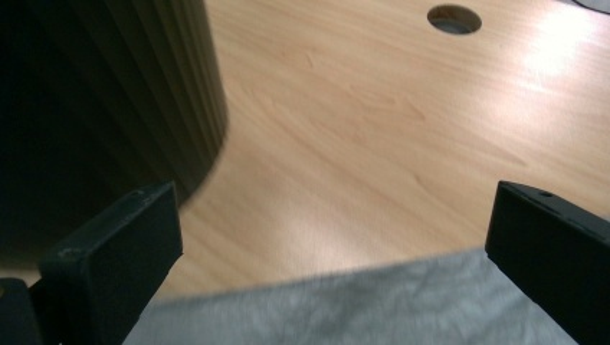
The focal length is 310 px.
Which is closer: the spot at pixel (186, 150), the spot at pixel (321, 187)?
spot at pixel (186, 150)

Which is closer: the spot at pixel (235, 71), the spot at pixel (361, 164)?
spot at pixel (361, 164)

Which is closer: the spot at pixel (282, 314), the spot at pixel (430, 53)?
spot at pixel (282, 314)

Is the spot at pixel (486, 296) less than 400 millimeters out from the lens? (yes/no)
Yes

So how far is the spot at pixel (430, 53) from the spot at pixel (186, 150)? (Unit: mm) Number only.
218

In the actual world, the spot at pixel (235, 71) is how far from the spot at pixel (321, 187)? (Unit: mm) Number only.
130

